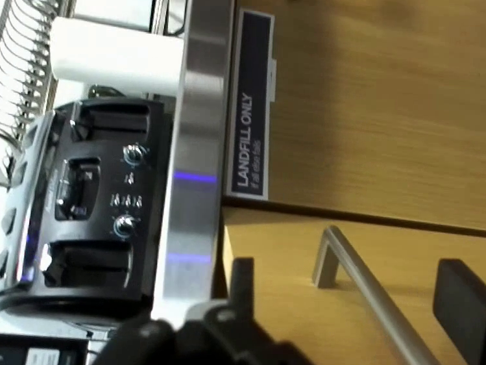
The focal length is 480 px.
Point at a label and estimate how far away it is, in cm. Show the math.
Position in the image: (252, 102)
Opposite edges: (234, 103), (269, 105)
Size in the image = √((269 − 234)² + (105 − 103)²) = 35 px
True size ≈ 3.0 cm
Distance = focal length × true size / size in the image = 480 × 3.0 / 35 = 41.1 cm
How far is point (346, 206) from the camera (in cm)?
38.9
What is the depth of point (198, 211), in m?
0.333
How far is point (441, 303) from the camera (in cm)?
16.1
